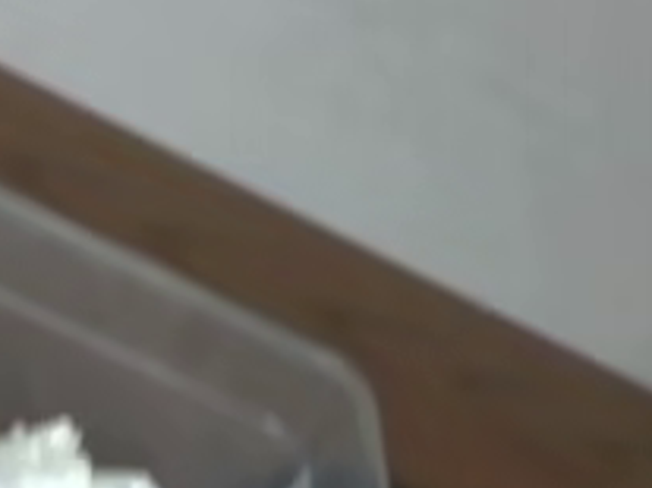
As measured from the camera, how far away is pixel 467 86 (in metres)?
0.641

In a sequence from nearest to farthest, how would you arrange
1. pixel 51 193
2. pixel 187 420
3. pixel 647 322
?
pixel 187 420 < pixel 51 193 < pixel 647 322

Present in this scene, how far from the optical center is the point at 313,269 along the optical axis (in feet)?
2.072

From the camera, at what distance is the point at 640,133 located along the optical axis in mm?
665

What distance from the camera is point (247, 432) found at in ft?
1.231

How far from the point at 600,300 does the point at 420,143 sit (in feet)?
0.587

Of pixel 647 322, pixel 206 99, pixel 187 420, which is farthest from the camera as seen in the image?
pixel 647 322

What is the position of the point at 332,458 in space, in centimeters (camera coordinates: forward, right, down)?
(35.7, 0.2, 7.1)

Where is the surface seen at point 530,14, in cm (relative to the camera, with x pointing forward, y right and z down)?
(62.1, 12.6, -14.2)

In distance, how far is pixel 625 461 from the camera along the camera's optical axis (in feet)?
2.161

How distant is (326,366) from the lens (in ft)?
1.183

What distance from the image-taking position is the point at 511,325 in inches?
28.40

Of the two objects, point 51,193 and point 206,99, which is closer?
point 51,193

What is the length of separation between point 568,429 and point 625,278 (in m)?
0.126

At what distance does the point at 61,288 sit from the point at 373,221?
0.358 meters

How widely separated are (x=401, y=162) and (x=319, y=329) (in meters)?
0.139

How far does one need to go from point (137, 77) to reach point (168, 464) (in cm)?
30.6

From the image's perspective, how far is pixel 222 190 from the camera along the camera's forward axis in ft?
2.123

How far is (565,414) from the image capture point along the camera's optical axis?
2.176 ft

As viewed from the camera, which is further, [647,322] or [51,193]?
[647,322]

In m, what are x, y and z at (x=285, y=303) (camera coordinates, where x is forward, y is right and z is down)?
(0.583, -0.023, 0.032)

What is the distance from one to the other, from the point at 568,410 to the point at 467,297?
10.1 cm
